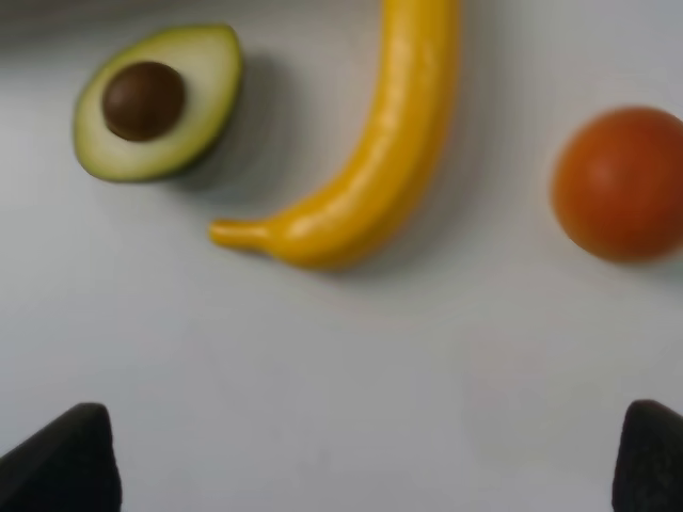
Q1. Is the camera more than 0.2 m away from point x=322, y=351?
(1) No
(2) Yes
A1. 2

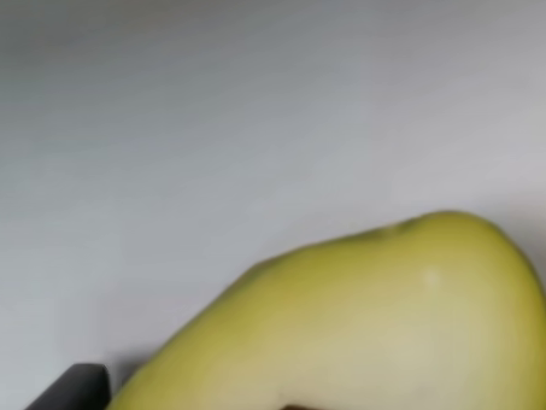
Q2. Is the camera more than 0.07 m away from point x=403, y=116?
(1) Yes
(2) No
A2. 1

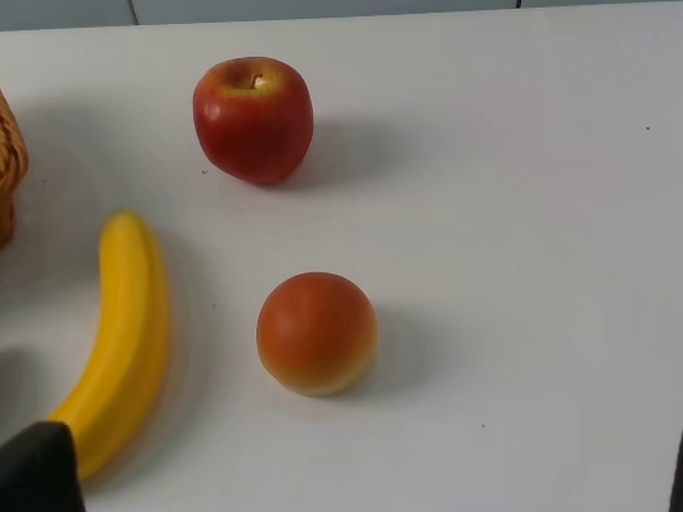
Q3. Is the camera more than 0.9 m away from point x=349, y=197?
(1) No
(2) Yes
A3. 1

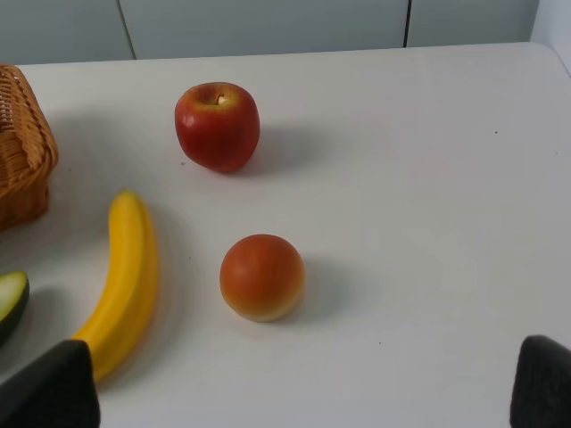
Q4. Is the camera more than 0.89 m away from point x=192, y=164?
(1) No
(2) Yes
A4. 1

